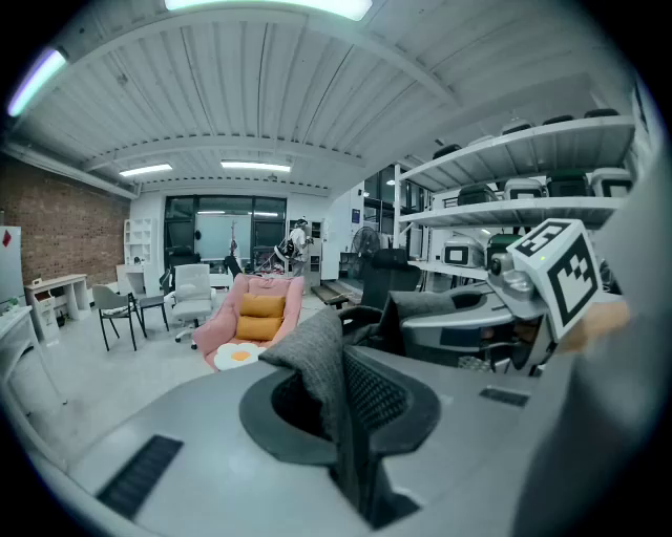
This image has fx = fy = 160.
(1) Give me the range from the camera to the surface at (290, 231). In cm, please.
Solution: 399.3
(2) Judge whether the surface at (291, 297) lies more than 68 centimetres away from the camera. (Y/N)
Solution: Y
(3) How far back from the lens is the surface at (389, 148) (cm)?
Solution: 215.0
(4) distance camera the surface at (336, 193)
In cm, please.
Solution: 434.4
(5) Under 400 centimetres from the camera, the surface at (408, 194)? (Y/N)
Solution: N
